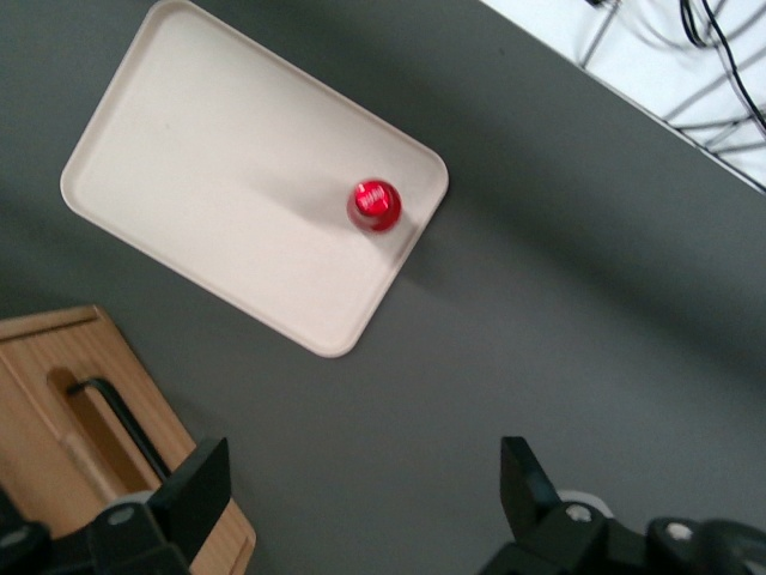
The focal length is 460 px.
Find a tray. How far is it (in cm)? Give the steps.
Pixel: (219, 161)
Edge pixels: (107, 92), (401, 265)
Span in the image = sqrt((401 - 107)^2 + (265 - 92)^2) = 341 px
Real span ≈ 38.7 cm
Distance from the camera = focal length * real span / span in the image = 460 * 38.7 / 341 = 52.2 cm
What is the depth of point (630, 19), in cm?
53.7
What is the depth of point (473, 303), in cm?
55.5
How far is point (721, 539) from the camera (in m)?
0.085
